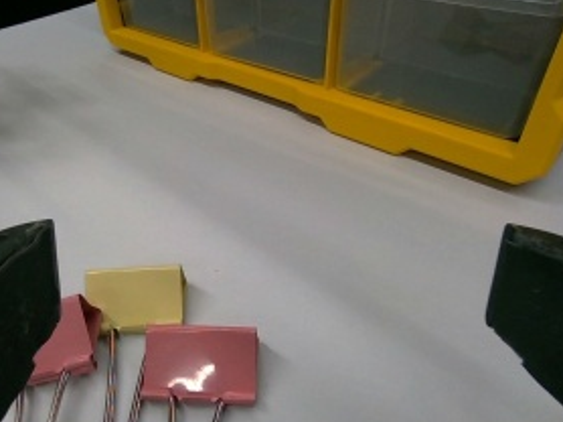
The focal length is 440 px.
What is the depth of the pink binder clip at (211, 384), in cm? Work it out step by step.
Real size ≈ 4.2 cm
Endpoints: (141, 382), (257, 386)
Size in pixels = √((257 - 141)² + (386 - 382)²) = 116 px
Distance from the camera = focal length × real size / size in pixels = 440 × 4.2 / 116 = 15.9 cm
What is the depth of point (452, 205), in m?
0.232
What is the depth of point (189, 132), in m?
0.311
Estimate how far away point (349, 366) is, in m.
0.166
